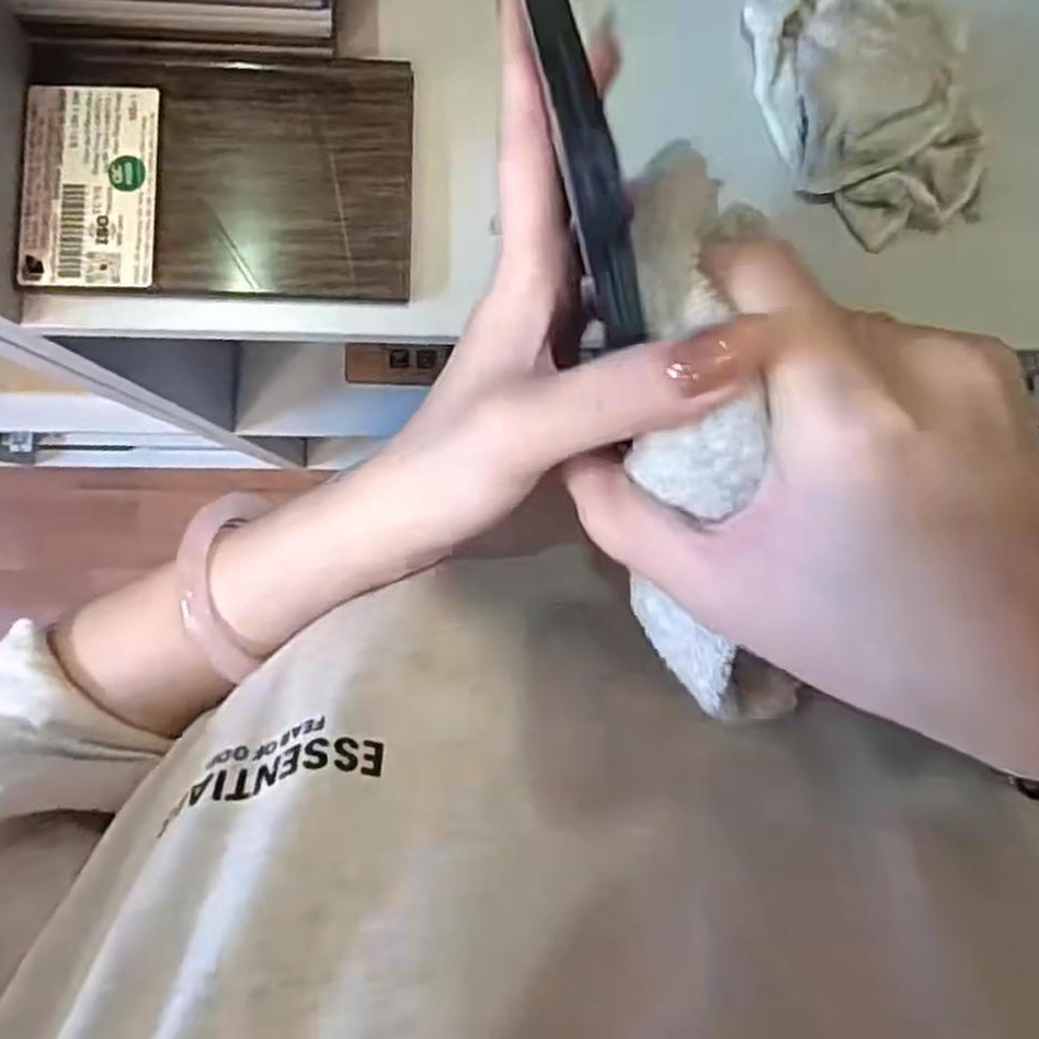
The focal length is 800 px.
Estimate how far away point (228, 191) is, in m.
0.310
